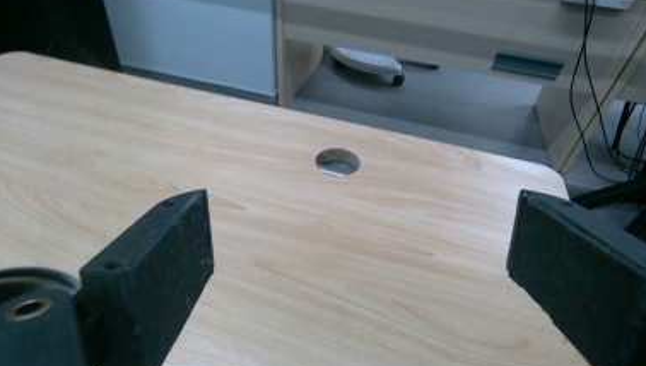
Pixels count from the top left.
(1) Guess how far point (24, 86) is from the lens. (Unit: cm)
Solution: 49.9 centimetres
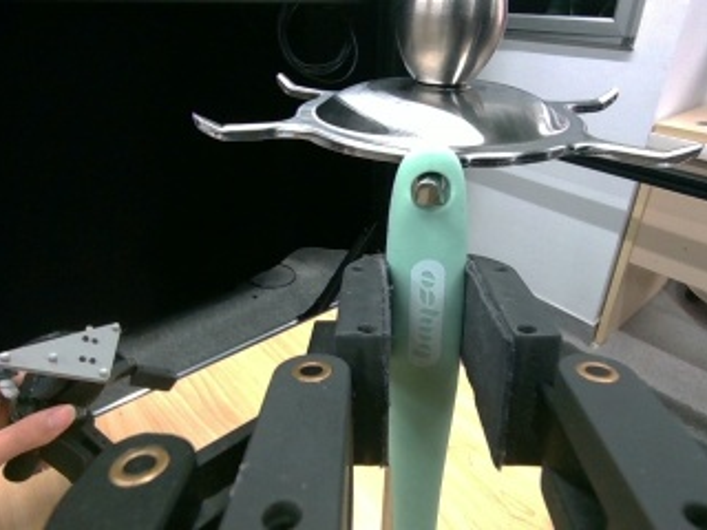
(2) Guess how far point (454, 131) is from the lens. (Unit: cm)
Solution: 9.6 centimetres
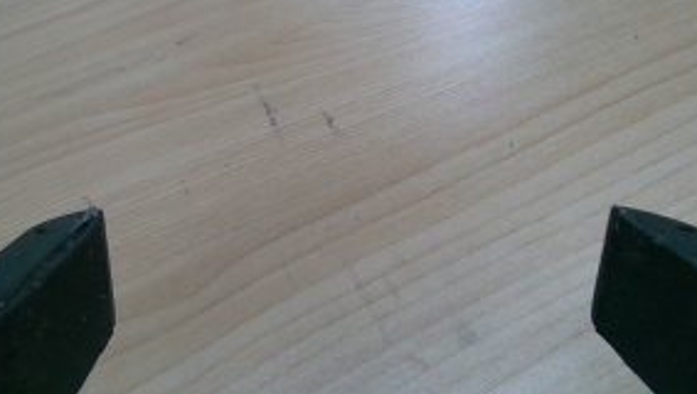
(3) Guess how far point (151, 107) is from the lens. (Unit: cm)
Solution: 24.0 centimetres
